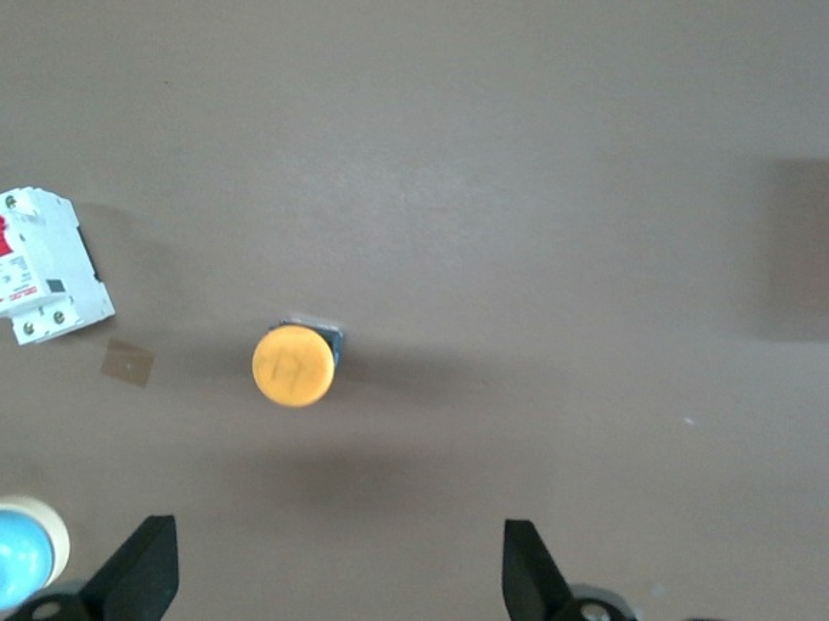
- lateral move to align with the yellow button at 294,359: left by 30 mm
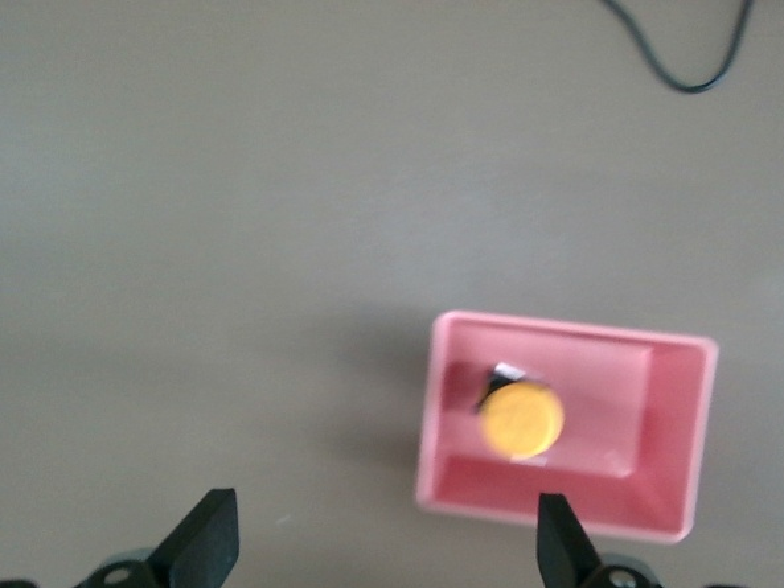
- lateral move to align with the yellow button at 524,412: right by 61 mm
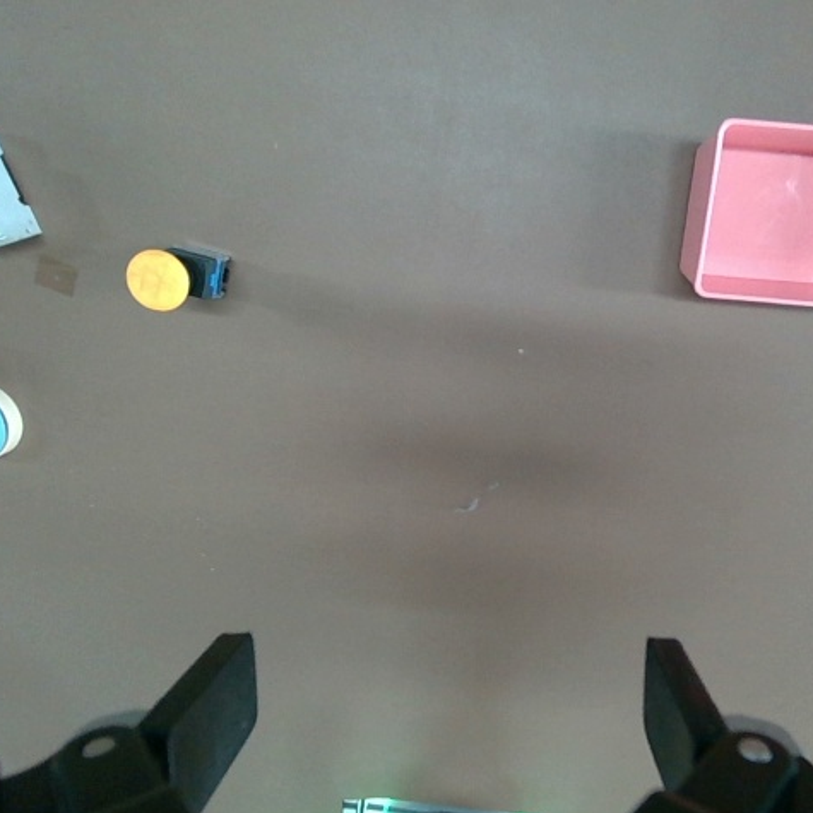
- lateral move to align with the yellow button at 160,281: left by 204 mm
